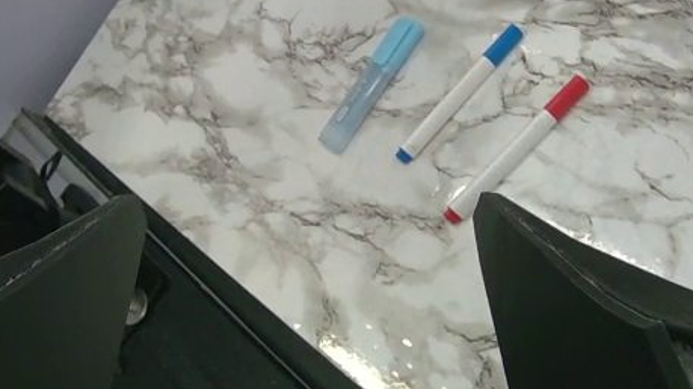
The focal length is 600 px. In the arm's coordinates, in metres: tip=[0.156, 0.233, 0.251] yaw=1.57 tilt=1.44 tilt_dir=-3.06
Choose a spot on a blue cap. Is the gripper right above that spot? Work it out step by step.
Blue cap: at (511, 38)
Going straight down, the gripper lands at: (545, 358)
Offset right in the image ~ 0.021 m, after correcting for the viewing angle (in raw pixels, the point is left of the landing spot)
Offset up in the image ~ 0.207 m
Image right, in the arm's axes = (cos(yaw), sin(yaw)) = (cos(1.57), sin(1.57)) = (0.001, 1.000)
Image up, in the arm's axes = (-sin(yaw), cos(yaw)) = (-1.000, 0.001)
Move = offset right * image right + offset up * image up = 0.021 * (0.001, 1.000) + 0.207 * (-1.000, 0.001) = (-0.207, 0.021) m
Target = tip + move = (0.156, 0.233) + (-0.207, 0.021) = (-0.051, 0.254) m
Distance to move = sqrt((-0.207)**2 + 0.021**2) = 0.208 m
Lined up (within 0.02 m)? 0.208 >= 0.02, so no
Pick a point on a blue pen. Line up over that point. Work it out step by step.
Blue pen: at (406, 32)
Going straight down, the gripper lands at: (545, 358)
Offset right in the image ~ -0.051 m
Offset up in the image ~ 0.238 m
Image right, in the arm's axes = (cos(yaw), sin(yaw)) = (cos(1.57), sin(1.57)) = (0.001, 1.000)
Image up, in the arm's axes = (-sin(yaw), cos(yaw)) = (-1.000, 0.001)
Move = offset right * image right + offset up * image up = -0.051 * (0.001, 1.000) + 0.238 * (-1.000, 0.001) = (-0.238, -0.051) m
Target = tip + move = (0.156, 0.233) + (-0.238, -0.051) = (-0.082, 0.182) m
Distance to move = sqrt((-0.238)**2 + (-0.051)**2) = 0.243 m
Lined up before the move (within 0.02 m)? 0.243 >= 0.02, so no
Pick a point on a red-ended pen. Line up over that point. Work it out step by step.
Red-ended pen: at (527, 140)
Going straight down, the gripper lands at: (545, 358)
Offset right in the image ~ 0.017 m, after correcting for the viewing angle (in raw pixels, the point is left of the landing spot)
Offset up in the image ~ 0.126 m
Image right, in the arm's axes = (cos(yaw), sin(yaw)) = (cos(1.57), sin(1.57)) = (0.001, 1.000)
Image up, in the arm's axes = (-sin(yaw), cos(yaw)) = (-1.000, 0.001)
Move = offset right * image right + offset up * image up = 0.017 * (0.001, 1.000) + 0.126 * (-1.000, 0.001) = (-0.126, 0.017) m
Target = tip + move = (0.156, 0.233) + (-0.126, 0.017) = (0.030, 0.250) m
Distance to move = sqrt((-0.126)**2 + 0.017**2) = 0.127 m
Lined up before the move (within 0.02 m)? 0.127 >= 0.02, so no
